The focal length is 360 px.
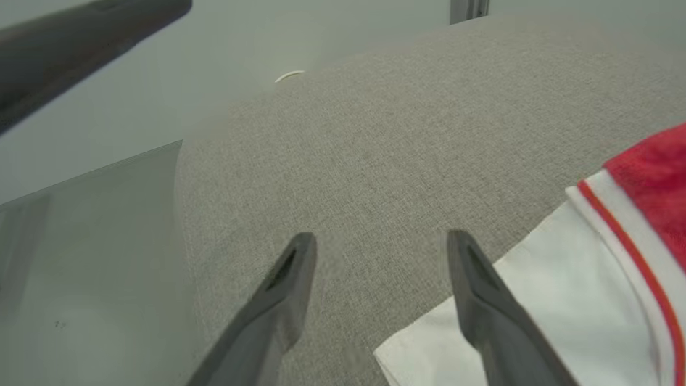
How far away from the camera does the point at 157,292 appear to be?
606mm

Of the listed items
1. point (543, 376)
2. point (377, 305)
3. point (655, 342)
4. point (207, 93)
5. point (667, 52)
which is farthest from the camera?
point (207, 93)

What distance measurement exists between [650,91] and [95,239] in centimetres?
88.4

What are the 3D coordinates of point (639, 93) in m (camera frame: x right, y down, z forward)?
(0.230, -0.077, 0.261)

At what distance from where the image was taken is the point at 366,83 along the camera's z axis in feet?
1.135

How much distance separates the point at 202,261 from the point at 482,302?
222 millimetres

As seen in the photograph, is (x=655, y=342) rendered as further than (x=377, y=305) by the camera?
No

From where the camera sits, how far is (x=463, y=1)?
870 mm

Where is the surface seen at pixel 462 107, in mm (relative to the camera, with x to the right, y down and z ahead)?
(96, -68, 284)

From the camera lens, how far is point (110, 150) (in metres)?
0.791

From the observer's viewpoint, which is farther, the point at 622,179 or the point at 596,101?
the point at 596,101

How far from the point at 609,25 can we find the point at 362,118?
29.3 centimetres

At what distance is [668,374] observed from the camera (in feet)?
0.417

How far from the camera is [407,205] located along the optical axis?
22.6 cm

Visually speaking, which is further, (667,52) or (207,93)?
(207,93)

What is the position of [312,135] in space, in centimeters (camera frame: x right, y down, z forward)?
(-2.5, -4.8, 30.3)

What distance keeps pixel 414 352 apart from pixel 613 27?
401 millimetres

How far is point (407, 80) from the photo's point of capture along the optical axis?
334 mm

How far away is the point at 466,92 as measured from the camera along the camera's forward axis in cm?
29.9

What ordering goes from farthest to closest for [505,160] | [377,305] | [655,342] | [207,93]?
[207,93] → [505,160] → [377,305] → [655,342]

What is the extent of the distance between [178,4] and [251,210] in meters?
0.158

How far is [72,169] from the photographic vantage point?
78.6 cm

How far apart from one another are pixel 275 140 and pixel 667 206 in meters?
0.265
